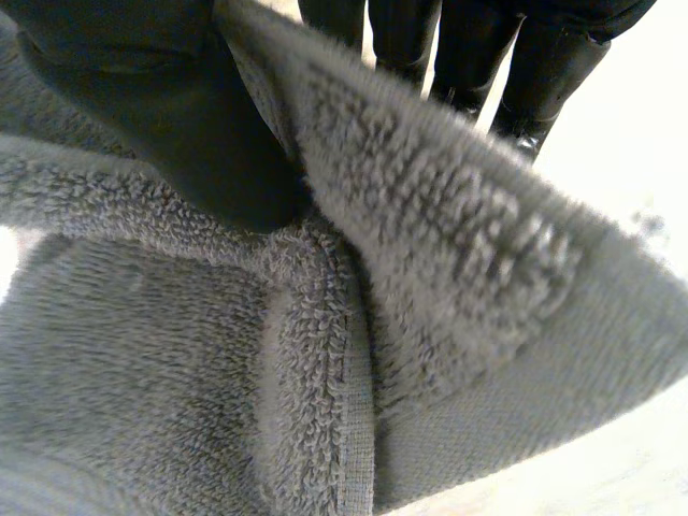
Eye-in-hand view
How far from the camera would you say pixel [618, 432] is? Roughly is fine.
Around 47 centimeters
